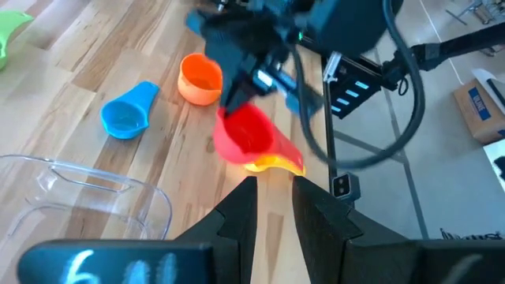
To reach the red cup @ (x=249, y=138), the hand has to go left.
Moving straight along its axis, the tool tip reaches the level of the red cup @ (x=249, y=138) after 23.7 cm.
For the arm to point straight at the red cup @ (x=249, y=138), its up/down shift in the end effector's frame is 5.7 cm down.
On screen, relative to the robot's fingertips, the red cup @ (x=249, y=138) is higher.
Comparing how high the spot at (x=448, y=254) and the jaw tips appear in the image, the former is lower.
